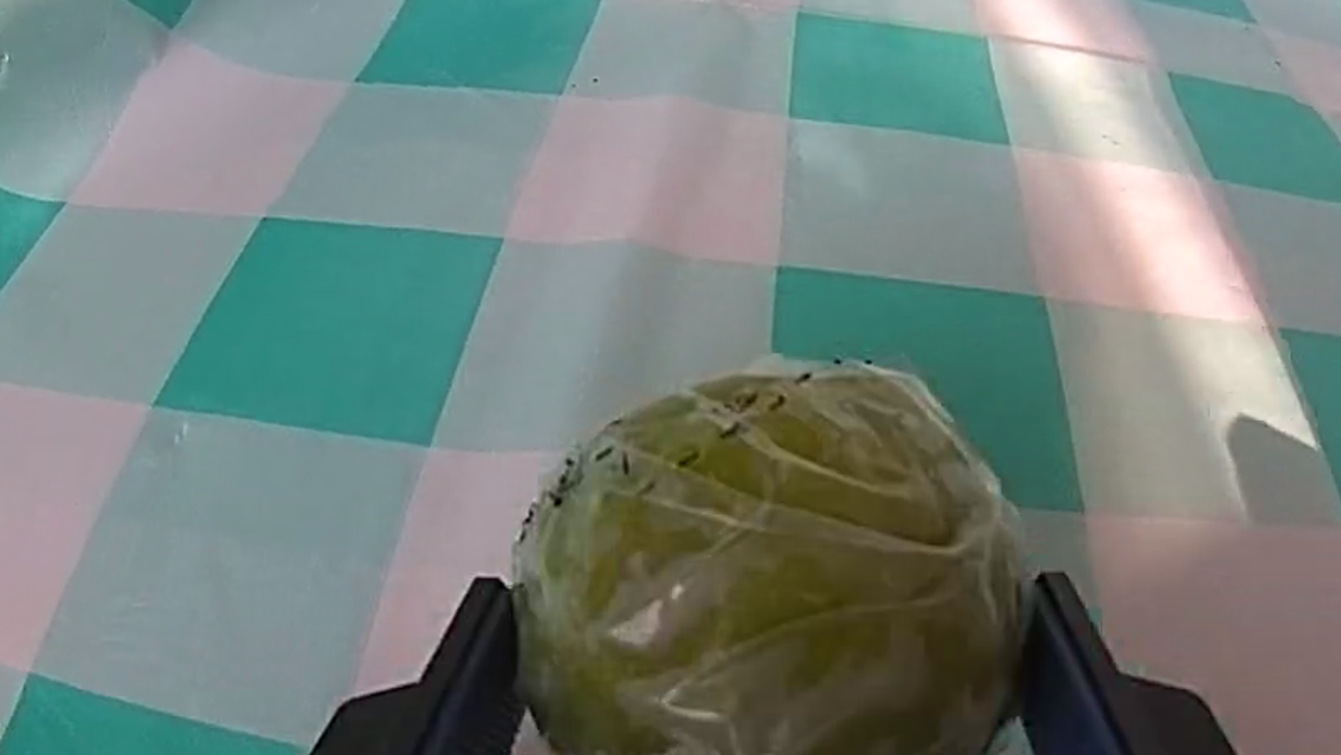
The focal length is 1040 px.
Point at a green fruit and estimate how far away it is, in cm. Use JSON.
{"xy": [775, 575], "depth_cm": 9.1}
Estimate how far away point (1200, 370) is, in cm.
20.2
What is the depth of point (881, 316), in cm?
20.2
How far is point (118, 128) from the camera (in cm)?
21.8
